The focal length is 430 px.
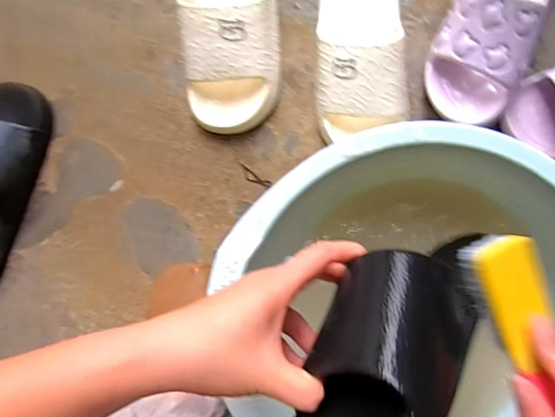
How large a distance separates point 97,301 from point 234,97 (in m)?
0.30

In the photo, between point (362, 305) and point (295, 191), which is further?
point (295, 191)

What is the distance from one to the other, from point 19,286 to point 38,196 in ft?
0.38

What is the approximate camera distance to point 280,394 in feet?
0.79

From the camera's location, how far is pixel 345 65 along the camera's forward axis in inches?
17.73

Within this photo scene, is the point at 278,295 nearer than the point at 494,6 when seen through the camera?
Yes

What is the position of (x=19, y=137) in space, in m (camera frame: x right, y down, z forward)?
(-0.286, -0.079, 0.558)

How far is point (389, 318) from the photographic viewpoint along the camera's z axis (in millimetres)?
245

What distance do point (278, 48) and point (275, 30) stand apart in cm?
2.0

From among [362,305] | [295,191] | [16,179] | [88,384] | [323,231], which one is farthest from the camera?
[16,179]

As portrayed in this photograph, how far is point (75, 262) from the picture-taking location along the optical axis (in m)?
0.58

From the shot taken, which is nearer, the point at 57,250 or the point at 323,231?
the point at 323,231

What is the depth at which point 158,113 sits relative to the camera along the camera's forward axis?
0.56 metres

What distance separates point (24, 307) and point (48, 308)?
1.29 inches

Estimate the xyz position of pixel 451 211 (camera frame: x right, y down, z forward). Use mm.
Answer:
(194, 4, 443)

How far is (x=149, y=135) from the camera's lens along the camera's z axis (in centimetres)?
56.2

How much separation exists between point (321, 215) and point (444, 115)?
0.18 m

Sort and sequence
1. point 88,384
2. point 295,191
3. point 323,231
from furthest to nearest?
point 323,231, point 295,191, point 88,384

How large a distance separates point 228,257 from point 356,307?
0.15 meters

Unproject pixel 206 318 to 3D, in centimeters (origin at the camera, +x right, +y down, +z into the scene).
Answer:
(-3.7, 6.2, 24.5)

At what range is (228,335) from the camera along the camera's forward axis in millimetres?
242

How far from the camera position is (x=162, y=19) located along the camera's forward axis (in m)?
0.57

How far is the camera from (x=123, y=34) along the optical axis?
58.2 centimetres
